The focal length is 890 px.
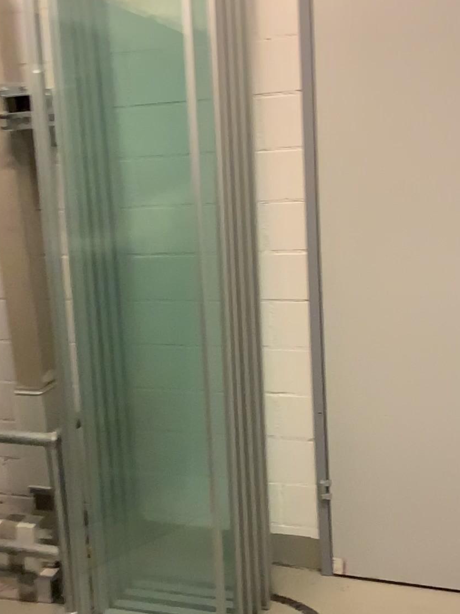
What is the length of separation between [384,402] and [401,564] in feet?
1.74

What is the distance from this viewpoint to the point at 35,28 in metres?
2.40

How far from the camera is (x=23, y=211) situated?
262 centimetres

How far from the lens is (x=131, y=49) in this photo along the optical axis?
2624mm

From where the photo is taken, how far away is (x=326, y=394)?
2663 millimetres

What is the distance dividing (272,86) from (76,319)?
847mm

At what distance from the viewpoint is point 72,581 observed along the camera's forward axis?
2577 mm

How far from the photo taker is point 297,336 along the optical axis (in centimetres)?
267

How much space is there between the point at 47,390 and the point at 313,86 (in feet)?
3.79

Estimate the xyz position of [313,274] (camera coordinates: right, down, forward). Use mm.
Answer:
(242, -95, 2592)

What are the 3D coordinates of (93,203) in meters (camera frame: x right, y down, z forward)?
(-0.41, -0.31, 2.68)

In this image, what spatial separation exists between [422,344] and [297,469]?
0.57 m

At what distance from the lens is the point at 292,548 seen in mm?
2833

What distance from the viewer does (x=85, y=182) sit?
2.61 m

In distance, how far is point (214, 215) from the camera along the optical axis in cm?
244

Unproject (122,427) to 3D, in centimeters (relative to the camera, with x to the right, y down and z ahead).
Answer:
(-36, 41, 295)
